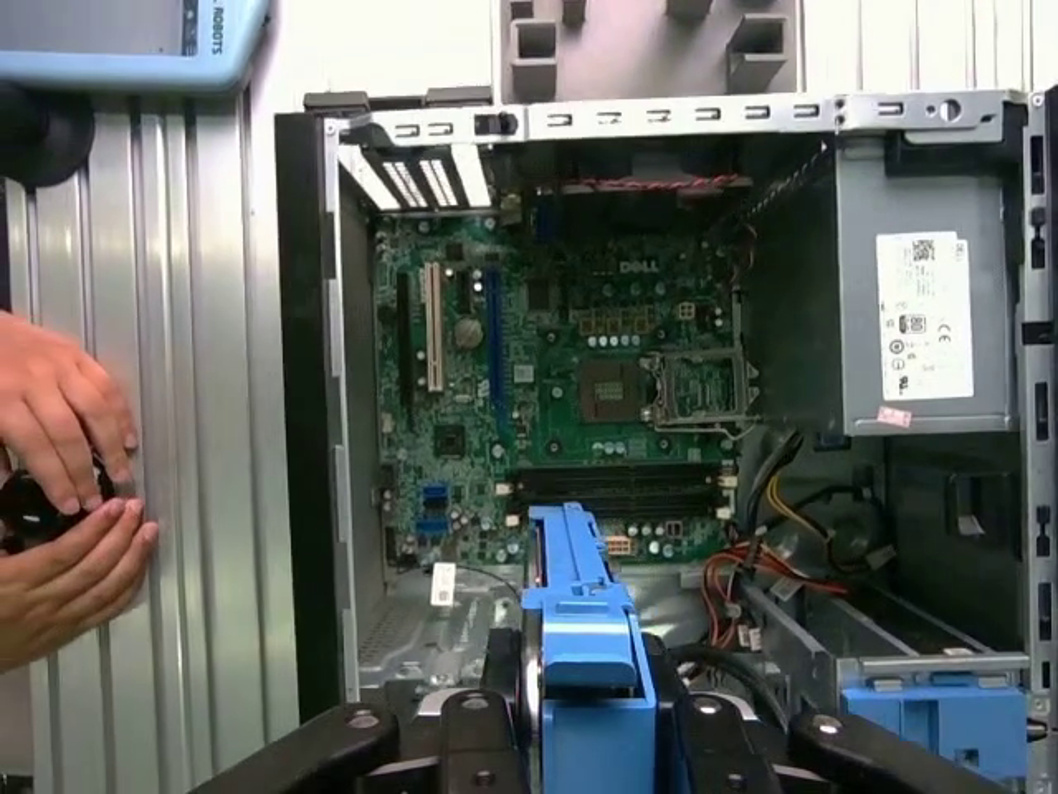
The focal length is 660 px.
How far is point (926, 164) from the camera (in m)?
0.299
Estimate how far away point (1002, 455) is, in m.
0.330
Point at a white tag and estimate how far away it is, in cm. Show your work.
Position in the image: (923, 265)
Opposite edges: (922, 234), (929, 400)
Span in pixels = sqrt((929 - 922)^2 + (400 - 234)^2) = 166 px
True span ≈ 7.7 cm
Depth = focal length * true span / span in pixels = 660 * 7.7 / 166 = 30.6 cm
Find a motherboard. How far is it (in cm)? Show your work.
Position in the image: (552, 373)
Opposite edges: (380, 393), (746, 386)
Span in pixels = sqrt((746 - 380)^2 + (393 - 386)^2) = 366 px
True span ≈ 24.3 cm
Depth = focal length * true span / span in pixels = 660 * 24.3 / 366 = 43.8 cm
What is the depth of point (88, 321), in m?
0.471
